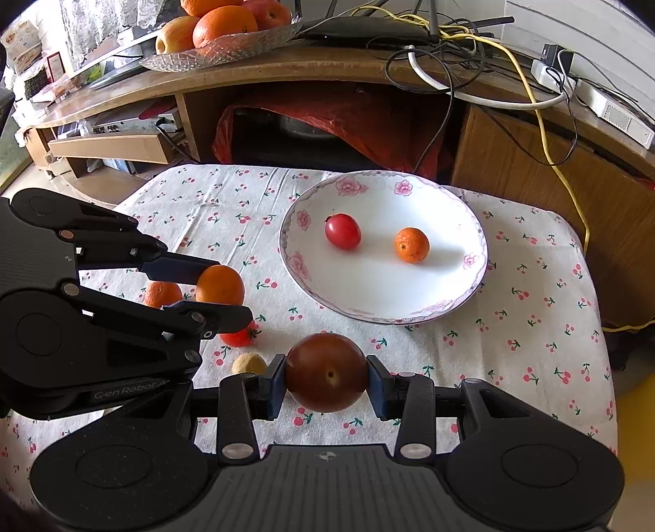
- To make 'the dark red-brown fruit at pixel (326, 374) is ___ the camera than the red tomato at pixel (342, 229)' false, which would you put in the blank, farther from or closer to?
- Farther from.
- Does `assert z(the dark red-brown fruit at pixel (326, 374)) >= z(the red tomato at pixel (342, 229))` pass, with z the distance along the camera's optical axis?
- No.
